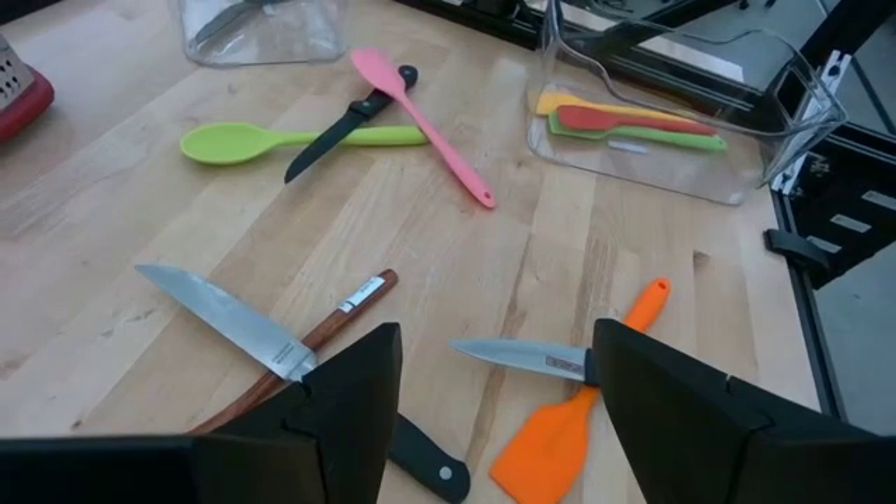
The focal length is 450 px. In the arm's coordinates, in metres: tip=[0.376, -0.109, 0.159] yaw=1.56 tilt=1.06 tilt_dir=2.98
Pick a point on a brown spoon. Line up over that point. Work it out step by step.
Brown spoon: at (343, 311)
Spot straight below the gripper: (392, 490)
Error right in the picture ≈ -0.039 m
Error up in the picture ≈ 0.096 m
Picture right, in the arm's axes = (cos(yaw), sin(yaw)) = (cos(1.56), sin(1.56)) = (0.011, 1.000)
Picture up, in the arm's axes = (-sin(yaw), cos(yaw)) = (-1.000, 0.011)
Move = error right · picture right + error up · picture up = -0.039 · (0.011, 1.000) + 0.096 · (-1.000, 0.011) = (-0.096, -0.038) m
Goal = tip + move = (0.376, -0.109) + (-0.096, -0.038) = (0.280, -0.147) m
Length of the move = √((-0.096)² + (-0.038)²) = 0.103 m
Lined up to begin with (within 0.02 m)? 0.103 ≥ 0.02, so no
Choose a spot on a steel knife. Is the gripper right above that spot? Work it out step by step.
Steel knife: at (226, 321)
Spot straight below the gripper: (392, 490)
Error right in the picture ≈ -0.101 m
Error up in the picture ≈ 0.075 m
Picture right, in the arm's axes = (cos(yaw), sin(yaw)) = (cos(1.56), sin(1.56)) = (0.011, 1.000)
Picture up, in the arm's axes = (-sin(yaw), cos(yaw)) = (-1.000, 0.011)
Move = error right · picture right + error up · picture up = -0.101 · (0.011, 1.000) + 0.075 · (-1.000, 0.011) = (-0.076, -0.100) m
Goal = tip + move = (0.376, -0.109) + (-0.076, -0.100) = (0.300, -0.209) m
Length of the move = √((-0.076)² + (-0.100)²) = 0.126 m
Lined up (within 0.02 m)? 0.126 ≥ 0.02, so no
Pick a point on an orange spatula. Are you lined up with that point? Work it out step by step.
Orange spatula: at (560, 426)
Spot straight below the gripper: (392, 490)
Error right in the picture ≈ 0.094 m
Error up in the picture ≈ 0.037 m
Picture right, in the arm's axes = (cos(yaw), sin(yaw)) = (cos(1.56), sin(1.56)) = (0.011, 1.000)
Picture up, in the arm's axes = (-sin(yaw), cos(yaw)) = (-1.000, 0.011)
Move = error right · picture right + error up · picture up = 0.094 · (0.011, 1.000) + 0.037 · (-1.000, 0.011) = (-0.036, 0.094) m
Goal = tip + move = (0.376, -0.109) + (-0.036, 0.094) = (0.340, -0.015) m
Length of the move = √((-0.036)² + 0.094²) = 0.101 m
Lined up (within 0.02 m)? 0.101 ≥ 0.02, so no
